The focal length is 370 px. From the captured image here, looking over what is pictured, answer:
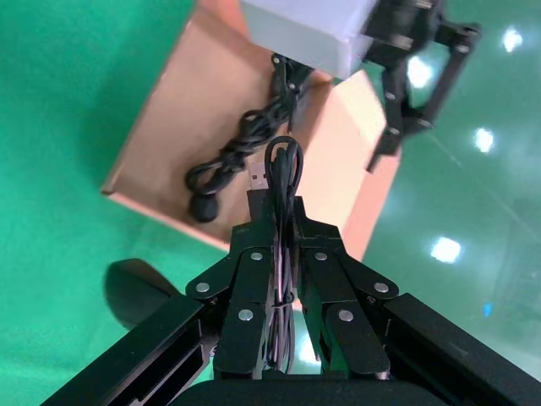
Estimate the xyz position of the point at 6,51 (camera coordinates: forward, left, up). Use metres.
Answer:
(0.302, 0.221, 0.127)

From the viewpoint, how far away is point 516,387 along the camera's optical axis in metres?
0.07

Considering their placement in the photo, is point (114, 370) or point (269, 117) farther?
point (269, 117)

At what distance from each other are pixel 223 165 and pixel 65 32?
0.19 m

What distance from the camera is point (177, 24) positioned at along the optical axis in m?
0.38

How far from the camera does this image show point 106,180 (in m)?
0.36

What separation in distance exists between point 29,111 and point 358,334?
346 millimetres

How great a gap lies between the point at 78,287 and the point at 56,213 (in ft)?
0.25

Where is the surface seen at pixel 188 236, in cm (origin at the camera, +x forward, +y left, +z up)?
(41.8, 9.3, -3.8)

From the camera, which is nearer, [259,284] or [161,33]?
[259,284]

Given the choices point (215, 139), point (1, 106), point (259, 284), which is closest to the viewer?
point (259, 284)

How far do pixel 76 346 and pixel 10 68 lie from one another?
26.3cm

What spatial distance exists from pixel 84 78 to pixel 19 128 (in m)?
0.07

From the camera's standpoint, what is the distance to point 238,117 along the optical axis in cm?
43.8

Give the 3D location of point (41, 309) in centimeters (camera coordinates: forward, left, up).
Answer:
(33.5, 21.3, -10.0)

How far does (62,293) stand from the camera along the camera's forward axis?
1.129ft

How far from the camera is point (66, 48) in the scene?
327 millimetres

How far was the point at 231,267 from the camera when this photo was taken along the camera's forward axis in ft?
0.37

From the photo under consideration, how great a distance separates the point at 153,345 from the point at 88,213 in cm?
31.1

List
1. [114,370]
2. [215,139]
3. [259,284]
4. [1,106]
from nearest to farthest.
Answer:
1. [114,370]
2. [259,284]
3. [1,106]
4. [215,139]

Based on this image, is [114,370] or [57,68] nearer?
[114,370]

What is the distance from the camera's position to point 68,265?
1.131ft

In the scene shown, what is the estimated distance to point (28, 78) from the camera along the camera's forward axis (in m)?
0.31
